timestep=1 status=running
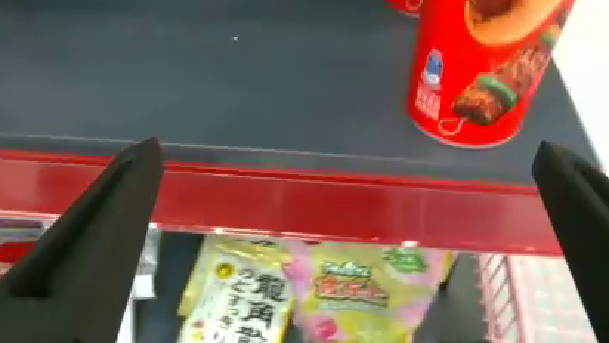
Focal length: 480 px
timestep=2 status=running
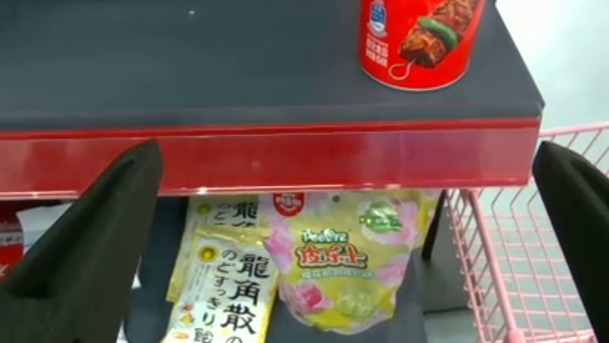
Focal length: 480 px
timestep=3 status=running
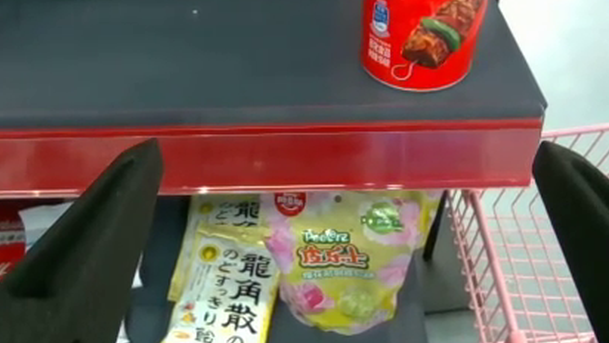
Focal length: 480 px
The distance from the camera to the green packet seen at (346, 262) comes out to 53.8 centimetres.
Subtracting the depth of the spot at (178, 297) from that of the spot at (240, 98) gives -35.7 centimetres.
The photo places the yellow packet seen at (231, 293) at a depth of 62.5 centimetres.
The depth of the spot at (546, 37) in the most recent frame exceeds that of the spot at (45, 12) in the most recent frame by 142.1 centimetres.
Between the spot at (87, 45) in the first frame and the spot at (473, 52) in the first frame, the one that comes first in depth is the spot at (473, 52) in the first frame.
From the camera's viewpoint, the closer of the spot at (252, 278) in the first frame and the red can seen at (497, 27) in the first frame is the red can seen at (497, 27) in the first frame.
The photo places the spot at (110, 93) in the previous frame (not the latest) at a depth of 28.6 centimetres.
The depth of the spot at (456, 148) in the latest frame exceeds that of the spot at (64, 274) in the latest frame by 19.2 centimetres.
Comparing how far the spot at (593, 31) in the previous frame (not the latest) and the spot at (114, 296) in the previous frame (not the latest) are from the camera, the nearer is the spot at (114, 296) in the previous frame (not the latest).
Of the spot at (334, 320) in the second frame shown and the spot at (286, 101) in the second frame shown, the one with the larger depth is the spot at (334, 320) in the second frame shown.
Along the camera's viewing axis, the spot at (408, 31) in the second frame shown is 25.3 centimetres out.
